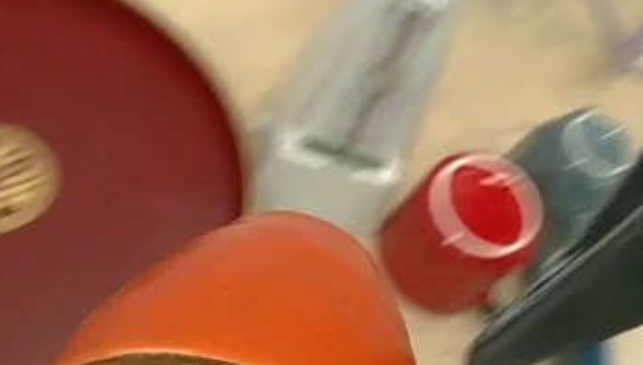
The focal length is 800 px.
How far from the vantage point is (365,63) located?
0.45 m

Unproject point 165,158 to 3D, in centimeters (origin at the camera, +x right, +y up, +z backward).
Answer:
(-9.7, 1.4, -53.9)

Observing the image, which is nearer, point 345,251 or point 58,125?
point 345,251

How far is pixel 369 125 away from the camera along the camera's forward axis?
48.4 centimetres

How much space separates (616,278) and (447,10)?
0.25 m

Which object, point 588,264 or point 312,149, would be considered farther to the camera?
point 312,149

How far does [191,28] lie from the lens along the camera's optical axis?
23.64 inches

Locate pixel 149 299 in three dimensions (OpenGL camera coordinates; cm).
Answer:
(-2.5, -1.7, -12.2)

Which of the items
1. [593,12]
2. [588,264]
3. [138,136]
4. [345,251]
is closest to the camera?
[345,251]

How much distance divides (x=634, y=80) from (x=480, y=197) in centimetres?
30.7

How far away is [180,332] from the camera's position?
110mm

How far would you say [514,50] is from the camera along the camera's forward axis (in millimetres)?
687

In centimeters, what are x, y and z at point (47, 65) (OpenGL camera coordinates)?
(-17.1, 7.2, -55.0)

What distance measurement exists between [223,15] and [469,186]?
23.4cm

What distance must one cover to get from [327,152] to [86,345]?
15.35 inches

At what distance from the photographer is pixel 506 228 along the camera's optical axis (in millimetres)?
491

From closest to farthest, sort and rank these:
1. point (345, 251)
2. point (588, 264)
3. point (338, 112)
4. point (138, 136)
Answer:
1. point (345, 251)
2. point (588, 264)
3. point (338, 112)
4. point (138, 136)

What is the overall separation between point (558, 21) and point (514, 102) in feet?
0.39

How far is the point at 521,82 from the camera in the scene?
2.202ft

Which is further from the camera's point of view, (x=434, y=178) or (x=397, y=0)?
(x=434, y=178)

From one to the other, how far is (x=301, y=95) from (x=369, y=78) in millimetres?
54

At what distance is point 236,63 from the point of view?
0.60 meters

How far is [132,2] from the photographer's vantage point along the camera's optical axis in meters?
0.56
